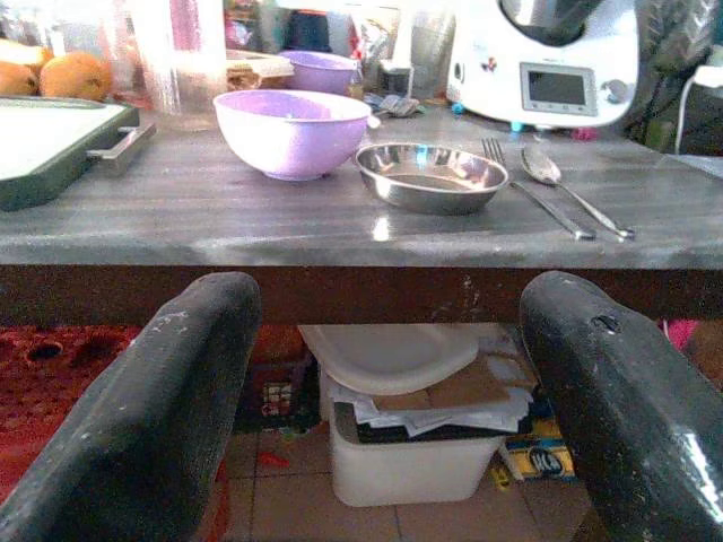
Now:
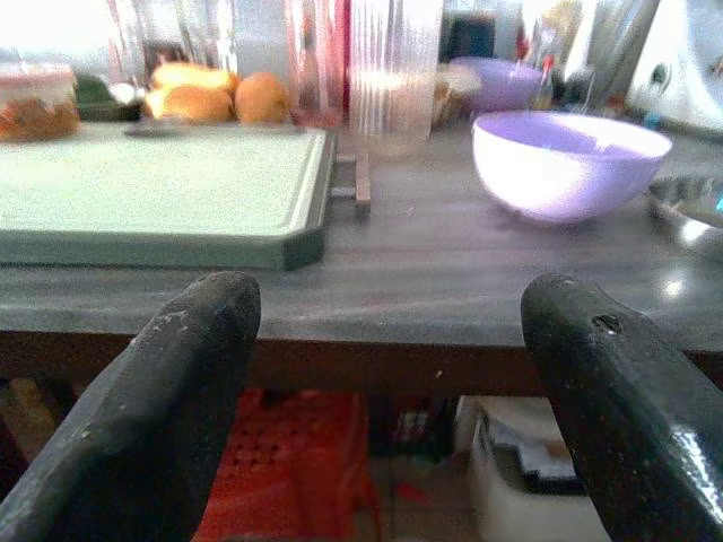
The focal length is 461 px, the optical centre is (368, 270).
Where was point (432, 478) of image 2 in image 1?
[294, 446]
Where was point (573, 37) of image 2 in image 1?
[395, 38]
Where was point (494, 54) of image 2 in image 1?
[328, 49]
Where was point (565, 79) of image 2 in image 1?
[389, 73]
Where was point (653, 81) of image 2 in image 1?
[456, 77]
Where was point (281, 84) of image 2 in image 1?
[98, 64]
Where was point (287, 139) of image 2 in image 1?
[76, 112]
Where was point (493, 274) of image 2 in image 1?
[189, 213]
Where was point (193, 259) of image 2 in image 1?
out of view
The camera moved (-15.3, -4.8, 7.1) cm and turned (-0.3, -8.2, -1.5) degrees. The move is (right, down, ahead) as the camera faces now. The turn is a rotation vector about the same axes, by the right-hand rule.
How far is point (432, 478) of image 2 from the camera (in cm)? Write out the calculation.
In image 1: (294, 446)
Lens distortion: small
With the camera's turn undone = (294, 446) rotated by (0.3, 8.2, 1.5) degrees = (356, 440)
Shift in x = 356 - 432 = -76 px
Pixels from centre = 356 - 368 = -12 px
Depth = (focal length * move right - pixels from centre * move ahead) / shift = (461 * (-15.3) - (-12) * 7.1) / (-76) = (-7053.3 - (-85.2)) / (-76) = -6968.1 / (-76) = 91.7 cm
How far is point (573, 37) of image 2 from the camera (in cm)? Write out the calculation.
In image 1: (395, 38)
Lens distortion: small
With the camera's turn undone = (395, 38) rotated by (0.3, 8.2, 1.5) degrees = (469, 32)
Shift in x = 469 - 573 = -104 px
Pixels from centre = 469 - 368 = 101 px
Depth = (focal length * move right - pixels from centre * move ahead) / shift = (461 * (-15.3) - 101 * 7.1) / (-104) = (-7053.3 - 717.1) / (-104) = -7770.4 / (-104) = 74.7 cm
